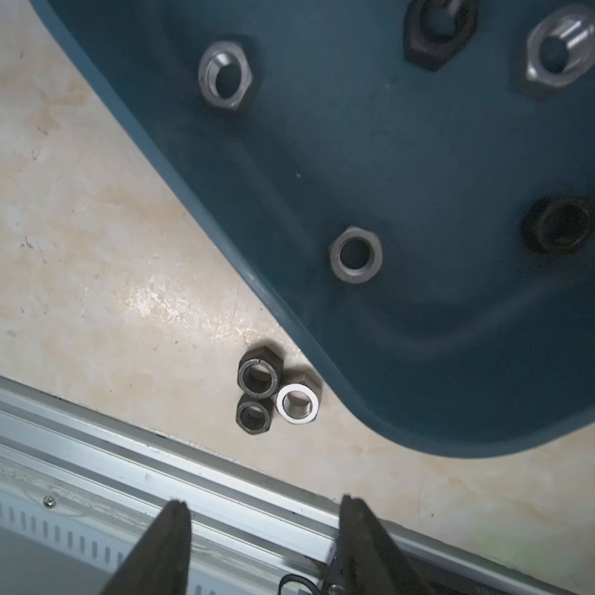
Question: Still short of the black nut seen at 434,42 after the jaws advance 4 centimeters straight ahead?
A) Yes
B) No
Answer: A

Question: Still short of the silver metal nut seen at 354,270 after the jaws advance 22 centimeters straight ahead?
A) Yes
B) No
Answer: B

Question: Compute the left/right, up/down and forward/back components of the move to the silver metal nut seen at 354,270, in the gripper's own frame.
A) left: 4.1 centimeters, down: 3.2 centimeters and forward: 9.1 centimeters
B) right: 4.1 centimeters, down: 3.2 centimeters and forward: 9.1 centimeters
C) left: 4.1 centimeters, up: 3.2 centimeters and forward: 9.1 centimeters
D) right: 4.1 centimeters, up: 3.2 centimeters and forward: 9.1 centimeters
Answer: D

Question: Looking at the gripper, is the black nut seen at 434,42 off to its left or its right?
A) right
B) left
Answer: A

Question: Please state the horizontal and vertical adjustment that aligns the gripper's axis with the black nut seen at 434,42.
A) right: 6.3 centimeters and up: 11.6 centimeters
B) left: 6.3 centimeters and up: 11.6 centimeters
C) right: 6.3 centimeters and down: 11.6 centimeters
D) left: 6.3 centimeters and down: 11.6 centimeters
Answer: A

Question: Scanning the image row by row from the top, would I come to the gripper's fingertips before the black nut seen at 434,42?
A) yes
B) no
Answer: B

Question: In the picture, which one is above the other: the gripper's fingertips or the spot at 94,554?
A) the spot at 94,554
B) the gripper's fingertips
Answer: B

